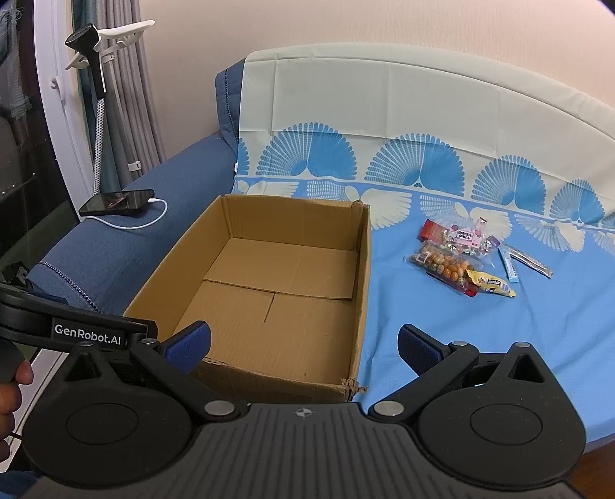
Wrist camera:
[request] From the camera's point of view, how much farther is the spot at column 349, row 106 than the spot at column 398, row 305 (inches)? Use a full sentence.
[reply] The depth offset of the spot at column 349, row 106 relative to the spot at column 398, row 305 is 8.3 inches.
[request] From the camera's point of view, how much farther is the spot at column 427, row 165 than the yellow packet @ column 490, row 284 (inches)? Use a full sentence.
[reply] The depth offset of the spot at column 427, row 165 relative to the yellow packet @ column 490, row 284 is 8.7 inches.
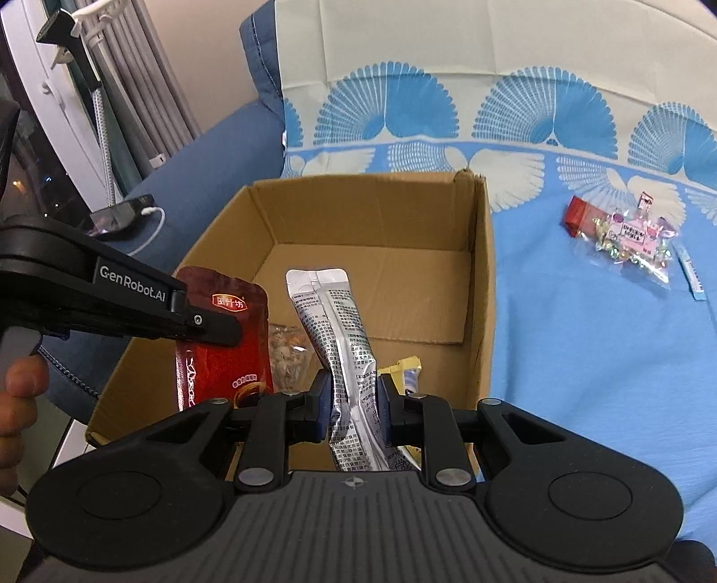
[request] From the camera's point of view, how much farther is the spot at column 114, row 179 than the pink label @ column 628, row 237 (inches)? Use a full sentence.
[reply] The depth offset of the spot at column 114, row 179 relative to the pink label @ column 628, row 237 is 14.4 inches.
